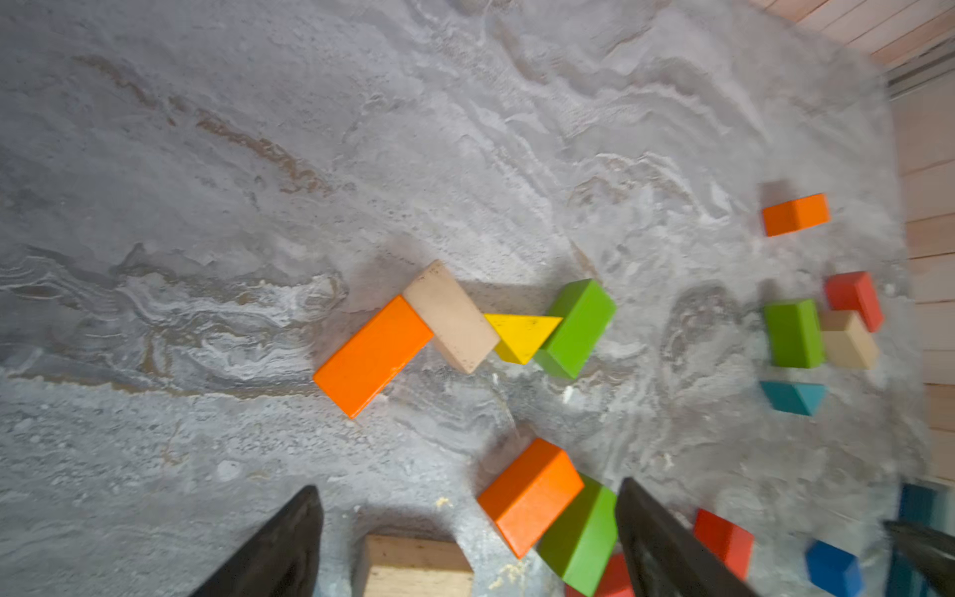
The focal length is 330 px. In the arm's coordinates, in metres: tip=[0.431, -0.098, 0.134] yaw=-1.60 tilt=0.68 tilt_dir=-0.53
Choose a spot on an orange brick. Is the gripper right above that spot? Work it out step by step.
Orange brick: at (359, 369)
Where the gripper would land: (399, 416)
Gap right in the picture ≈ -0.026 m
Gap up in the picture ≈ 0.028 m
Picture right, in the arm's axes = (cos(yaw), sin(yaw)) = (cos(-1.60), sin(-1.60)) = (-0.029, -1.000)
Picture up, in the arm's axes = (-sin(yaw), cos(yaw)) = (1.000, -0.029)
Move = gap right · picture right + gap up · picture up = -0.026 · (-0.029, -1.000) + 0.028 · (1.000, -0.029) = (0.029, 0.025) m
Goal = tip + move = (0.431, -0.098) + (0.029, 0.025) = (0.460, -0.073) m
Length of the move = √(0.029² + 0.025²) = 0.038 m
Lined up (within 0.02 m)? 0.038 ≥ 0.02, so no
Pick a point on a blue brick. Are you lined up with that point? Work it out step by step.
Blue brick: at (794, 396)
Where the gripper would land: (399, 416)
Gap right in the picture ≈ 0.363 m
Gap up in the picture ≈ -0.004 m
Picture right, in the arm's axes = (cos(yaw), sin(yaw)) = (cos(-1.60), sin(-1.60)) = (-0.029, -1.000)
Picture up, in the arm's axes = (-sin(yaw), cos(yaw)) = (1.000, -0.029)
Move = gap right · picture right + gap up · picture up = 0.363 · (-0.029, -1.000) + (-0.004) · (1.000, -0.029) = (-0.015, -0.363) m
Goal = tip + move = (0.431, -0.098) + (-0.015, -0.363) = (0.416, -0.461) m
Length of the move = √((-0.015)² + (-0.363)²) = 0.363 m
Lined up (within 0.02 m)? 0.363 ≥ 0.02, so no
